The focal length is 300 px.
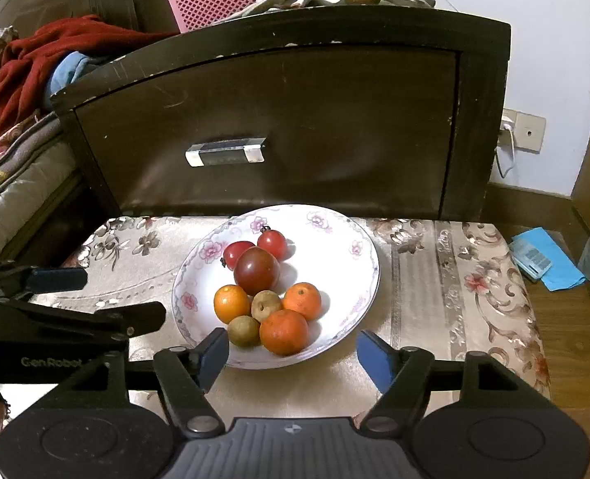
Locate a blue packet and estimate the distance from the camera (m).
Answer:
(540, 259), 0.555 m

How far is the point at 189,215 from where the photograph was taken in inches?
15.71

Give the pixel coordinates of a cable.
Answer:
(509, 128)

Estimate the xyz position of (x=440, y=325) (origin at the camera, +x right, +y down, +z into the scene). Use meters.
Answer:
(0.120, 0.069, 0.222)

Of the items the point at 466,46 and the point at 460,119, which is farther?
the point at 460,119

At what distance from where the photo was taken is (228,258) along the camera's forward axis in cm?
28.4

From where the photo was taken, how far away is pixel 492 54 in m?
0.179

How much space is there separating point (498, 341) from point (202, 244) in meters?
0.289

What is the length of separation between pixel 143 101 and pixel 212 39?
0.116 metres

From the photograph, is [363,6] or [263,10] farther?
[263,10]

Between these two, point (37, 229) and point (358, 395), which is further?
point (37, 229)

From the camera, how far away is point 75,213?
15.95 inches

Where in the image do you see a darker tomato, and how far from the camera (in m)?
(256, 270), 0.249 m

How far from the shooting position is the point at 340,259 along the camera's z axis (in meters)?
0.278

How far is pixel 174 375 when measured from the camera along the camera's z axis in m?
0.072

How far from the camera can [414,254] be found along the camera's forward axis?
0.283 meters

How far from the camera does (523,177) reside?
58.9 centimetres

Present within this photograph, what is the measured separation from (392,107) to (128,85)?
0.283m

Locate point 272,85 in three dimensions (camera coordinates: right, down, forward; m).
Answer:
(-0.020, -0.144, 0.256)
